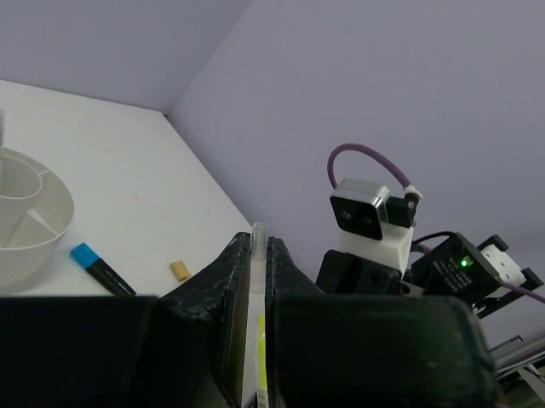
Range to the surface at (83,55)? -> Roughly 659 mm
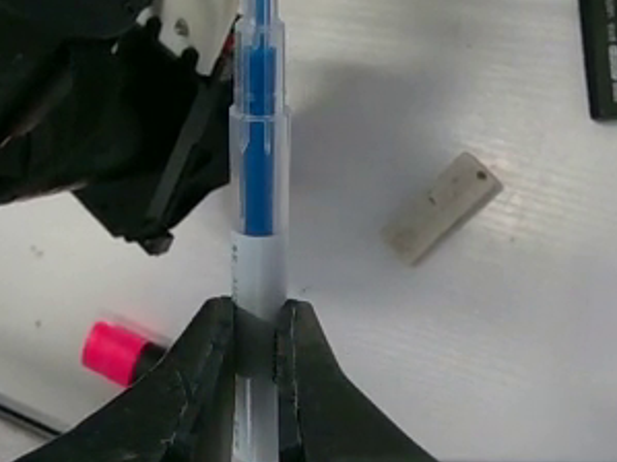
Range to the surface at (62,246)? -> Roughly 444 mm
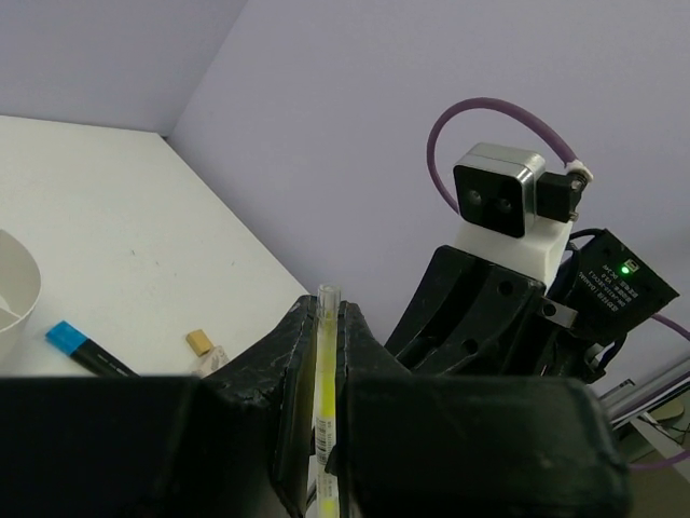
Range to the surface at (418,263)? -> Roughly 791 mm
